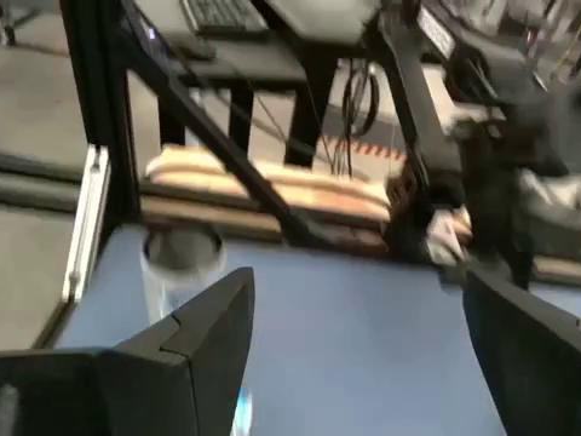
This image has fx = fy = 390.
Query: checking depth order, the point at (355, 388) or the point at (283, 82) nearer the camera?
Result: In the comparison between the point at (355, 388) and the point at (283, 82), the closer to the camera is the point at (355, 388).
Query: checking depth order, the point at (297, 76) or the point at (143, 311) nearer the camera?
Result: In the comparison between the point at (297, 76) and the point at (143, 311), the closer to the camera is the point at (143, 311).
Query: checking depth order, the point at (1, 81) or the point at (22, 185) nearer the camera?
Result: In the comparison between the point at (1, 81) and the point at (22, 185), the closer to the camera is the point at (22, 185).
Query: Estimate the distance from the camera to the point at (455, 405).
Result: The point at (455, 405) sits 0.379 m from the camera.
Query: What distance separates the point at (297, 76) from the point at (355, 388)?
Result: The point at (297, 76) and the point at (355, 388) are 0.566 m apart.
